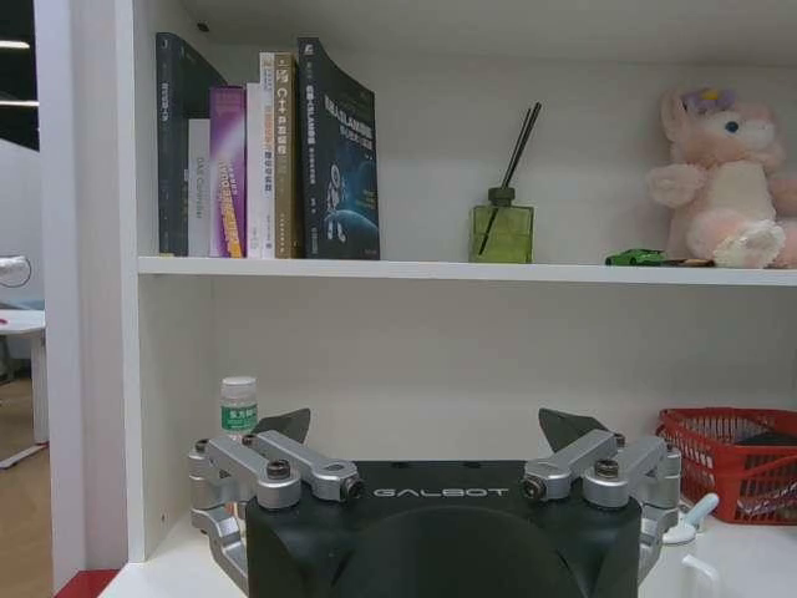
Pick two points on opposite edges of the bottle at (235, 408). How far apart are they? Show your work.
Physical span ≈ 4.0 cm
Edge pixels: (221, 408), (257, 408)
Apparent span = 257 − 221 = 36 px
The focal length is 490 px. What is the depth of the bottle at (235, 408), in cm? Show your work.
Depth = focal length × physical span ÷ apparent span = 490 × 4.0 ÷ 36 = 54.4 cm
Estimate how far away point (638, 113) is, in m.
0.762
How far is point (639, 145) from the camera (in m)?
0.768
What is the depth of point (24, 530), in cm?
197.1
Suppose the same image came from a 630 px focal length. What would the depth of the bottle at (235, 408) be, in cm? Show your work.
Depth = focal length × physical span ÷ apparent span = 630 × 4.0 ÷ 36 = 70.0 cm
